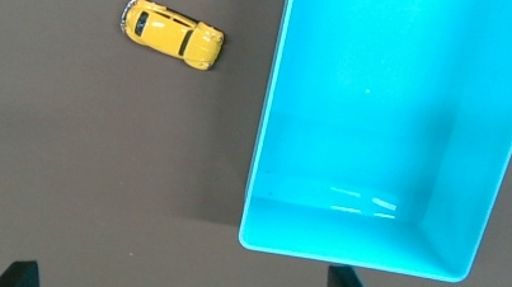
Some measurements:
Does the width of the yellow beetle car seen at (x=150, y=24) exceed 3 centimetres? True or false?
True
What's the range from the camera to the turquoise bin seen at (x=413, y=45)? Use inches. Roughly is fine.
21 inches
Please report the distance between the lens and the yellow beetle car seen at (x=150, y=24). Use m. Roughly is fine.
0.51 metres
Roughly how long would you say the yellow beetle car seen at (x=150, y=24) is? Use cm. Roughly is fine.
11 centimetres
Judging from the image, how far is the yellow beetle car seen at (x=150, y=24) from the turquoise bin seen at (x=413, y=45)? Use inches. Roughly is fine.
11 inches
